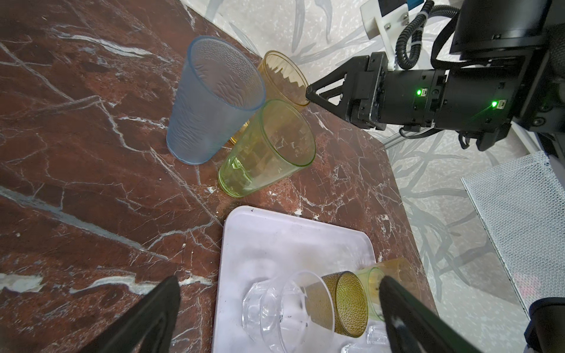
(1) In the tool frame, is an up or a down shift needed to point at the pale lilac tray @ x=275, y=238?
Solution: Down.
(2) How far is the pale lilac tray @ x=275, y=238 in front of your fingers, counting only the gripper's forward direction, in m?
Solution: 0.19 m.
